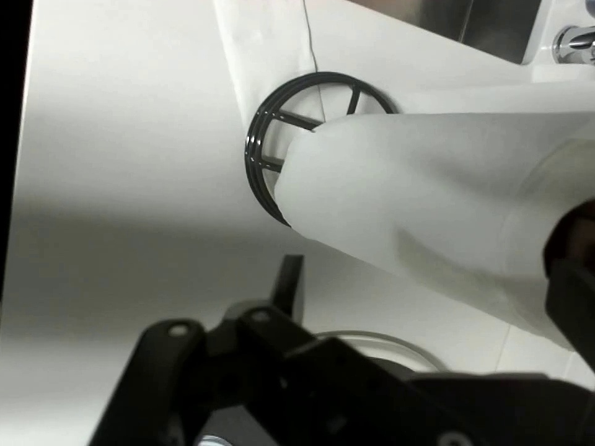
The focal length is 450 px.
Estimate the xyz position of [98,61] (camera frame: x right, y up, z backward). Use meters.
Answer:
(-0.165, 0.135, -0.397)

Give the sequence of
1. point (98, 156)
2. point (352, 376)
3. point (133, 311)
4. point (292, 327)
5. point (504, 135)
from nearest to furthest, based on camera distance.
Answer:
1. point (352, 376)
2. point (292, 327)
3. point (504, 135)
4. point (98, 156)
5. point (133, 311)

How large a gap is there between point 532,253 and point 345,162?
0.507 feet

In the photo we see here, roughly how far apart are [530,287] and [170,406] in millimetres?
149

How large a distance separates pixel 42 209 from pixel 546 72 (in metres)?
0.531

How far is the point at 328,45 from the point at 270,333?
1.285 feet

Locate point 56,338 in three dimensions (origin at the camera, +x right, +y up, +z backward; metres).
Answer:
(-0.225, -0.109, -0.450)

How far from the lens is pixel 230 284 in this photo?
48.4 cm

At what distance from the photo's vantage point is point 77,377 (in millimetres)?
466

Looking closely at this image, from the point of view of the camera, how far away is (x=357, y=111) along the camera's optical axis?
469 millimetres

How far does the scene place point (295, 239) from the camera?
0.491m

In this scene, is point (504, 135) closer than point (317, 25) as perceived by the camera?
Yes

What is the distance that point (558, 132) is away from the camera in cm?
17.4

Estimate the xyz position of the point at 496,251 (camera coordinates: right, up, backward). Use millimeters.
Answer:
(82, -12, -181)

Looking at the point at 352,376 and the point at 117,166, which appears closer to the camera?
the point at 352,376

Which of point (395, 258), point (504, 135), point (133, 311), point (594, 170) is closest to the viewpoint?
point (594, 170)

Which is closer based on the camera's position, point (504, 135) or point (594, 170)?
point (594, 170)

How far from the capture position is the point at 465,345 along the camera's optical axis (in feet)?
1.984

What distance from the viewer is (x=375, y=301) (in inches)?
21.39

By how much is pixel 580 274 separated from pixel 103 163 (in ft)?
1.281

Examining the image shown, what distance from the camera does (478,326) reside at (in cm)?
60.3

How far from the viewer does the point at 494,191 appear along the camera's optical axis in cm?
18.4

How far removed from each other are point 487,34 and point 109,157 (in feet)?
1.378
